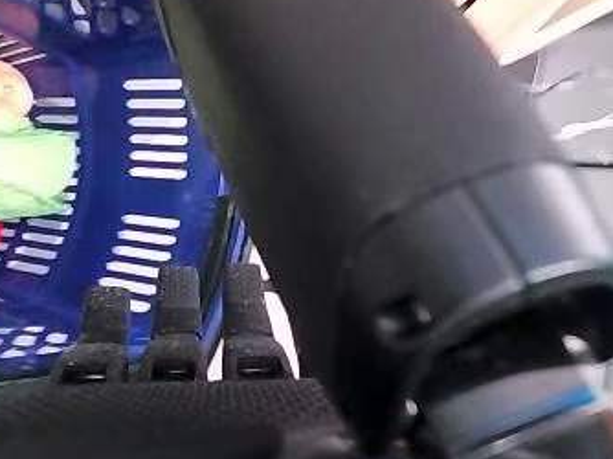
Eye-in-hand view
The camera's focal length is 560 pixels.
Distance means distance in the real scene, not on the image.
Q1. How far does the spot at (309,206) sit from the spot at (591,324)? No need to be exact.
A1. About 0.03 m.

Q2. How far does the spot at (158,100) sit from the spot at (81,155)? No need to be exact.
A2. About 0.09 m.

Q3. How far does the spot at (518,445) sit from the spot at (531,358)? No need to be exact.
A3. About 0.01 m.

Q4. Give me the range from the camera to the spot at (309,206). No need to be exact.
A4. About 0.06 m.

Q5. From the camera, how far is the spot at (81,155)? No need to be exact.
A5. About 0.47 m.

